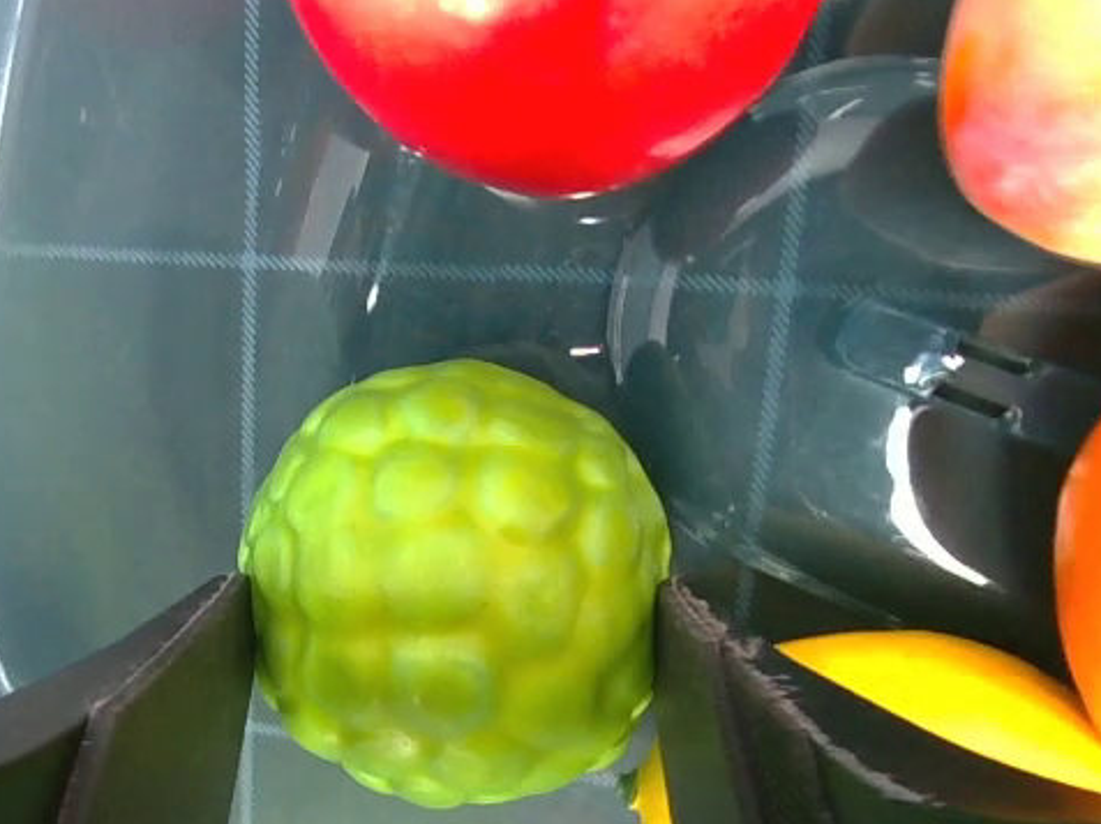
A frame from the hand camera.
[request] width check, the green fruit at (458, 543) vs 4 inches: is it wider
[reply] nope
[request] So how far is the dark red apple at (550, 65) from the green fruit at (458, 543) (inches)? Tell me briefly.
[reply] Estimated: 2.4 inches.
